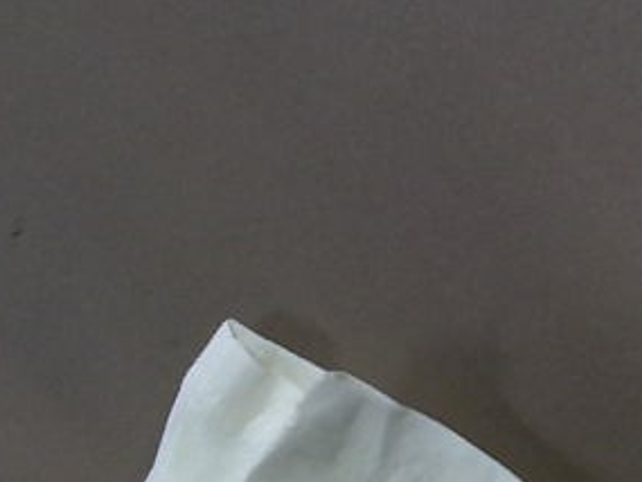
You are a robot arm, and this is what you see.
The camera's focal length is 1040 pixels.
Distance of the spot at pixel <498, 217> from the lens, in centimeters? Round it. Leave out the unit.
24

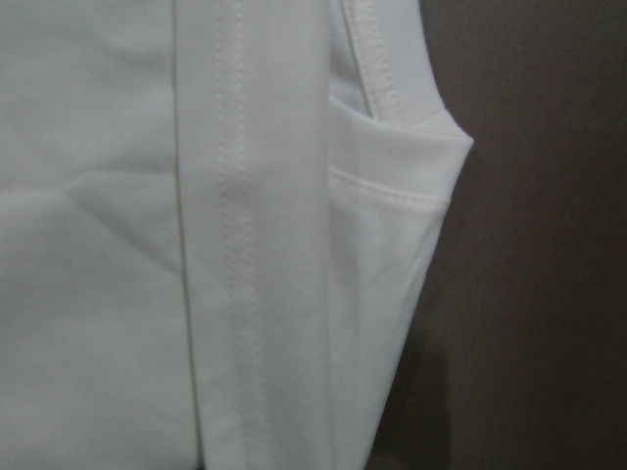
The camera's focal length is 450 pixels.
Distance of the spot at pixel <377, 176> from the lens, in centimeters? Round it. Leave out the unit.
15

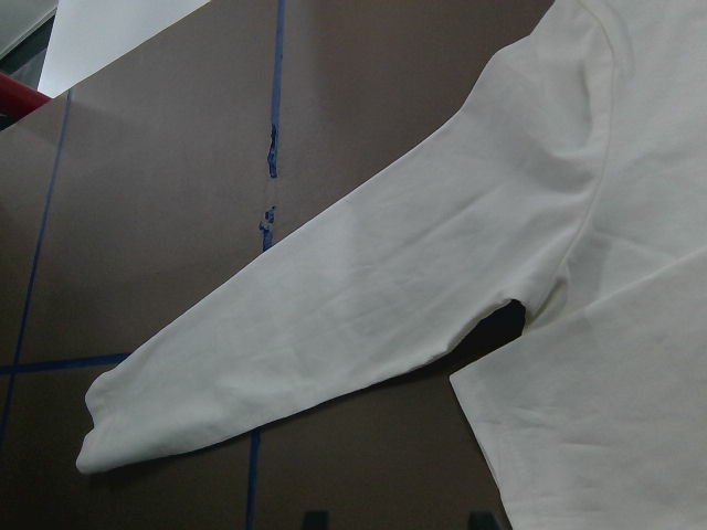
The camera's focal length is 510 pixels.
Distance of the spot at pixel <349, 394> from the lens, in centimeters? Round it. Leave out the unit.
35

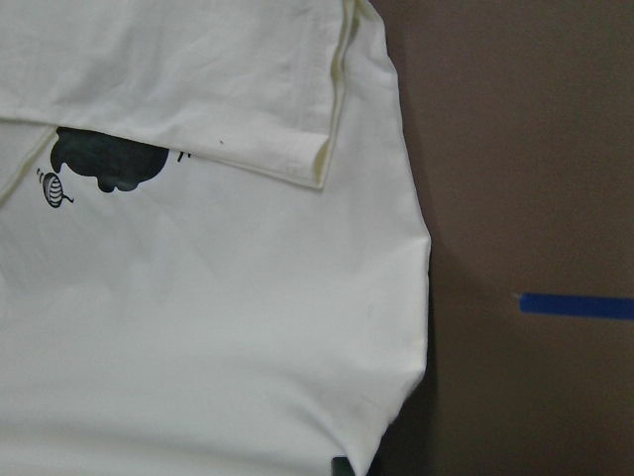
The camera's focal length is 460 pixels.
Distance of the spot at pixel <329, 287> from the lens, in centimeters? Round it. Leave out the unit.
28

